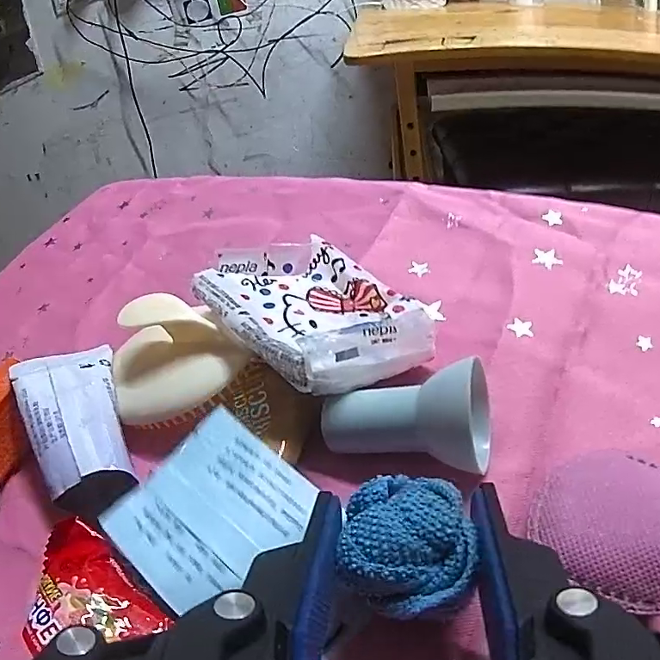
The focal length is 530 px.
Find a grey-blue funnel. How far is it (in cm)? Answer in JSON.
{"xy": [441, 419], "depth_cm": 14.1}
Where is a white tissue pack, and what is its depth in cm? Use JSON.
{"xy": [330, 326], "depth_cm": 17.0}
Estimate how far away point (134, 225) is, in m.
0.303
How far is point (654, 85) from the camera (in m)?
0.697
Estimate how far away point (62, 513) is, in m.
0.154
